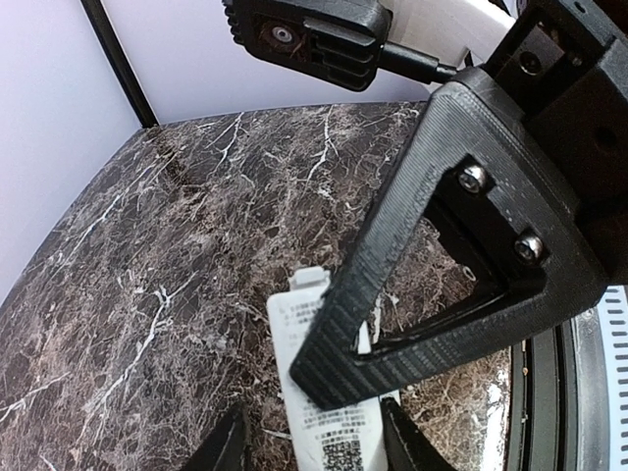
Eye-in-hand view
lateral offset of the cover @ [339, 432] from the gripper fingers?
Right: 0.006 meters.
